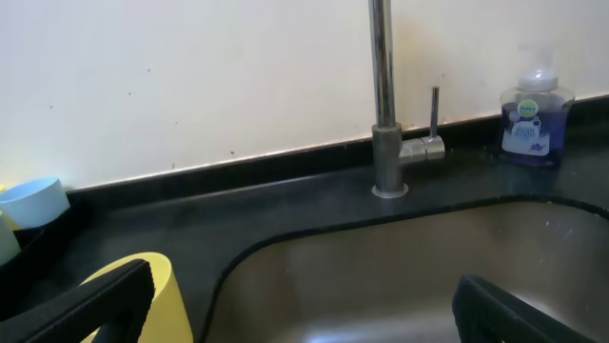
From the camera's angle, does the faucet at (381, 95) head right if it's pushed away from the soap bottle at (536, 120)?
No
If the faucet at (381, 95) were nudged slightly leftward in the image, would it get farther sideways from the soap bottle at (536, 120)?
Yes
